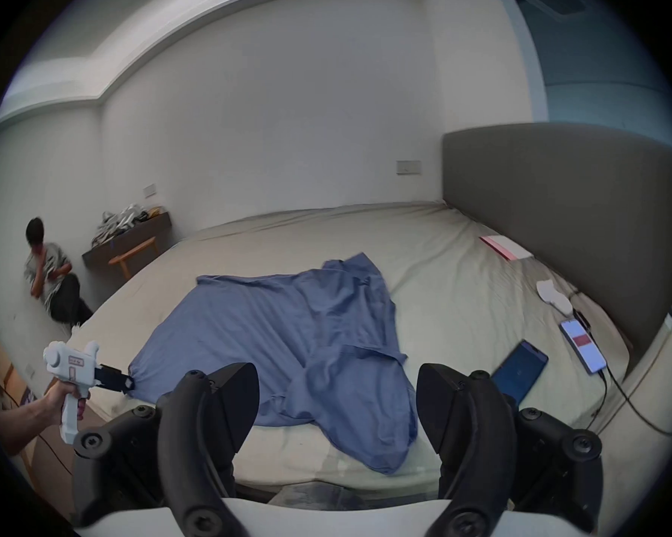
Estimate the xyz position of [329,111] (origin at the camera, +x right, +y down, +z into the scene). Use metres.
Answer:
(-0.049, -1.034, 1.166)

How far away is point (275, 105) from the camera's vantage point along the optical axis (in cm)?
113.8

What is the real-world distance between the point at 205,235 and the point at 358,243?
3.739 feet

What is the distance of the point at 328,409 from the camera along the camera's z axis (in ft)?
0.871

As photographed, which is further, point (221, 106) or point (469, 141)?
point (221, 106)

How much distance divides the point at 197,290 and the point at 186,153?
1.352m

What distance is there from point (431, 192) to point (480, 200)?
532 mm

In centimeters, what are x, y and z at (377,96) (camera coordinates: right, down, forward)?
(27.2, -114.2, 109.9)

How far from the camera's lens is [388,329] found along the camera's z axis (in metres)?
0.417

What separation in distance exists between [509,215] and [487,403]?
96.7 centimetres

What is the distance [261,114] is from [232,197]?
0.655m

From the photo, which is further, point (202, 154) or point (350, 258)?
point (202, 154)

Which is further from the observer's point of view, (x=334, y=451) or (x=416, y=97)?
(x=416, y=97)

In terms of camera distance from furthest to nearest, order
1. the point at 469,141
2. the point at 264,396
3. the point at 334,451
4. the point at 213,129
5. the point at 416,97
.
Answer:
the point at 213,129 > the point at 416,97 > the point at 469,141 > the point at 264,396 > the point at 334,451

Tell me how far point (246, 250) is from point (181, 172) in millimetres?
1167

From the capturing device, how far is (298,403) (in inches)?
10.62

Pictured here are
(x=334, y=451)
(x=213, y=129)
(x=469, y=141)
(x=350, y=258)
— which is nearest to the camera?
(x=334, y=451)

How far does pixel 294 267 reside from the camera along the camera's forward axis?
71.6 centimetres

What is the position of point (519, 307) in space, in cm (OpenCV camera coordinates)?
(44.8, 9.3, 39.0)

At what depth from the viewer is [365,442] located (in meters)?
0.220

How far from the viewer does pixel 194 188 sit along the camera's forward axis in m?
1.398

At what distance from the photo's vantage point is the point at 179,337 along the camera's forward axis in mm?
445

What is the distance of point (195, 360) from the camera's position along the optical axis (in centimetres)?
38.2
